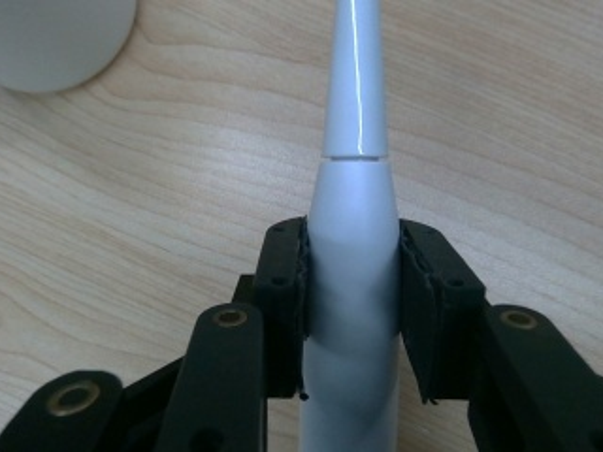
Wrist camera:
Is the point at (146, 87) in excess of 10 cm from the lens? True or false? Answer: true
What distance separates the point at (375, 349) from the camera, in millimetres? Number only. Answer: 93
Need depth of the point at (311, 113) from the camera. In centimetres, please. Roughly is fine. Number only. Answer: 15
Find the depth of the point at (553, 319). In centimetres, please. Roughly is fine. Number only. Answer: 13
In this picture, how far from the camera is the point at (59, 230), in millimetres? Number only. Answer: 153
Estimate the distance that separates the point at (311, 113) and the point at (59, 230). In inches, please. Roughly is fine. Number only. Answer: 4
